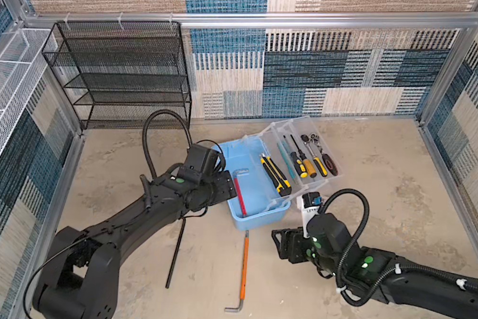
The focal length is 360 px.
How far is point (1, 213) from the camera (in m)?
0.872
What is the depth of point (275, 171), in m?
0.990
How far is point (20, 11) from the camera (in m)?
0.918
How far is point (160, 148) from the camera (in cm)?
116.7
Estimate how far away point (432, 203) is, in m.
1.029
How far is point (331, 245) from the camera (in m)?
0.643
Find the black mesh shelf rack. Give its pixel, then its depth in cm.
(115, 74), 112.0 cm
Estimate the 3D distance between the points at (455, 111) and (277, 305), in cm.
79.3
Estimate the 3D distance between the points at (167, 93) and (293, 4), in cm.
48.2
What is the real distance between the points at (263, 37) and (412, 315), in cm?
81.0
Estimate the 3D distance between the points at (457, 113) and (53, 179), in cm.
125.2
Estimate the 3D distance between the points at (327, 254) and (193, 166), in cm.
30.1
